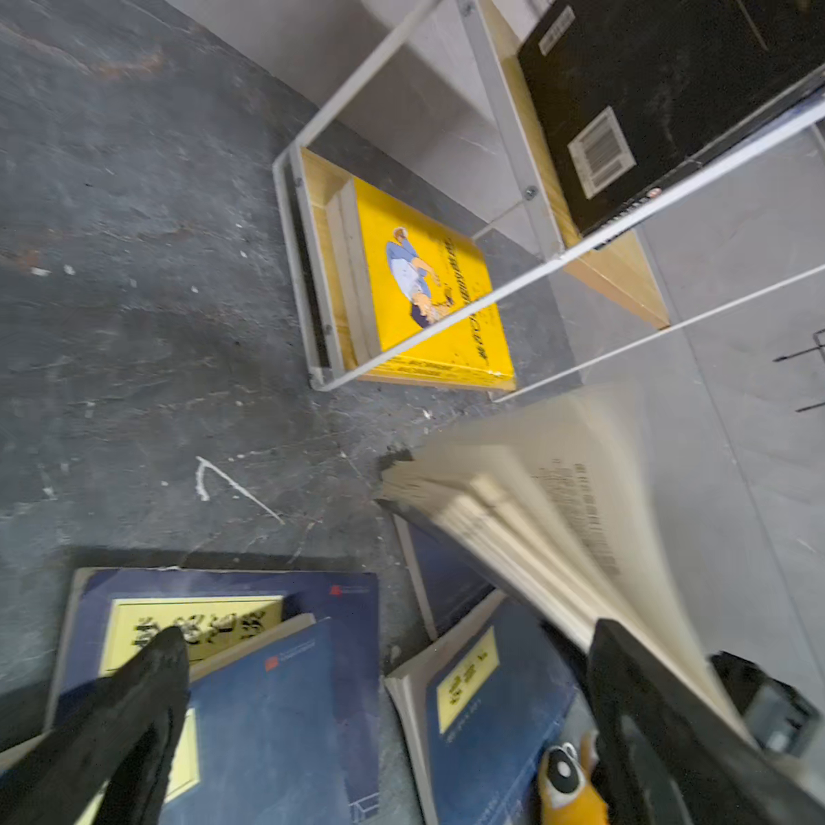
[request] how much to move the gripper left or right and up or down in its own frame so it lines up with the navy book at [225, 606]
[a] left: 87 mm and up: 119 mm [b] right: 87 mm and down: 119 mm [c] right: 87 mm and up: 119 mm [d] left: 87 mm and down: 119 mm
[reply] [d] left: 87 mm and down: 119 mm
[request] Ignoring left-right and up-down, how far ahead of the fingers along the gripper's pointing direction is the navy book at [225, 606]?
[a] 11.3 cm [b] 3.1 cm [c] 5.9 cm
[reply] [a] 11.3 cm
